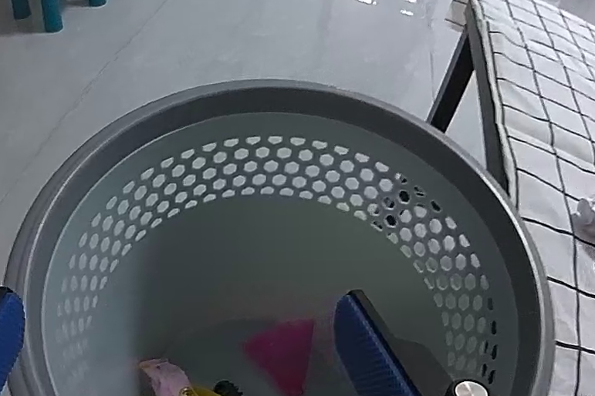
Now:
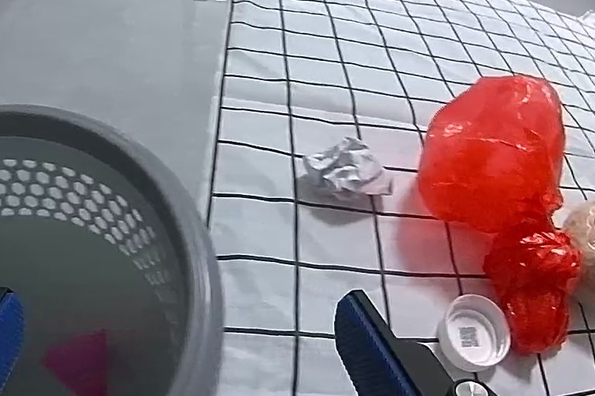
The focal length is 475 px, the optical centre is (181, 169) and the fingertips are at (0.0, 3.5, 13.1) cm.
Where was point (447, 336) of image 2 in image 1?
out of view
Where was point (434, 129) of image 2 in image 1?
out of view
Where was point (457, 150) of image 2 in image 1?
out of view
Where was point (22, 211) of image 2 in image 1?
[303, 194]
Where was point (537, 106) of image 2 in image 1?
out of view
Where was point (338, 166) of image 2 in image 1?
out of view
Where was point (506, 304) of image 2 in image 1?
out of view
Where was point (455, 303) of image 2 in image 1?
out of view
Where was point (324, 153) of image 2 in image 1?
out of view
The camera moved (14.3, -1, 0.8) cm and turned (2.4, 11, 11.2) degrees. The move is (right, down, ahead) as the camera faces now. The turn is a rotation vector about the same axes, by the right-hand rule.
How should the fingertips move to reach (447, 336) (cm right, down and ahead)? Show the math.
Match in image 1: out of view, so can't triangulate
Estimated depth ≈ 19.5 cm
Right of the camera ≈ 13.0 cm
Down from the camera ≈ 8.2 cm
Offset = (right, down, depth) - fingertips = (13.0, 8.2, 19.5) - (0.0, 3.5, 13.1) = (13.0, 4.7, 6.4) cm
Between the fingers? no
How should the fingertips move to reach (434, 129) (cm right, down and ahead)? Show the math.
Match in image 1: out of view, so can't triangulate
Estimated depth ≈ 23.8 cm
Right of the camera ≈ 14.1 cm
Down from the camera ≈ -2.2 cm
Offset = (right, down, depth) - fingertips = (14.1, -2.2, 23.8) - (0.0, 3.5, 13.1) = (14.1, -5.7, 10.7) cm
Between the fingers? no
